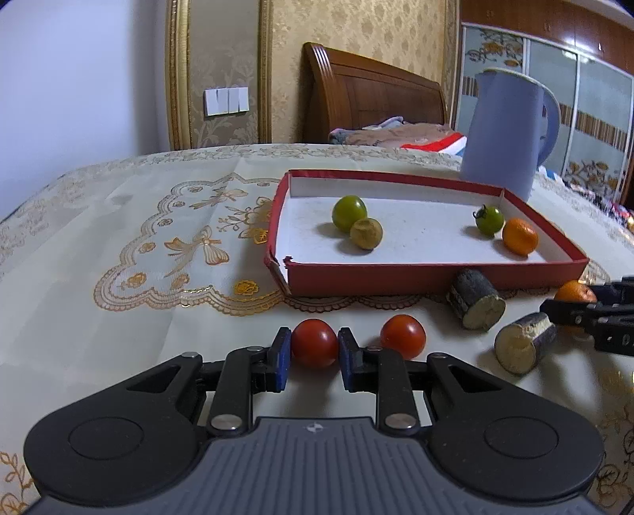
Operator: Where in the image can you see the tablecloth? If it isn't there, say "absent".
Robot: [119, 301]
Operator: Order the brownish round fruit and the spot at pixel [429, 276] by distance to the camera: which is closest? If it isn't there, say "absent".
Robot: The spot at pixel [429, 276]
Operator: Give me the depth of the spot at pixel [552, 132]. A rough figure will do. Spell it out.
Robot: Forty centimetres
